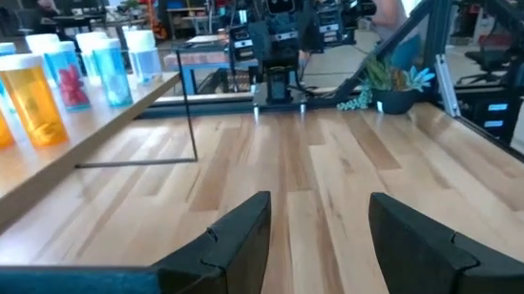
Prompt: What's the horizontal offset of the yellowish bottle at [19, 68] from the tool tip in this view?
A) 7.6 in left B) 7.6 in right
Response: A

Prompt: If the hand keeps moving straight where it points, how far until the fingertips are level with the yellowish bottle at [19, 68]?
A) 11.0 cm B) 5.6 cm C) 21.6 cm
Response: A

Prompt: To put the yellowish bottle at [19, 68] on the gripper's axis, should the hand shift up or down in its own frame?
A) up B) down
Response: A

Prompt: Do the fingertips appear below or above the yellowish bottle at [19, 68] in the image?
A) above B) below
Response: B

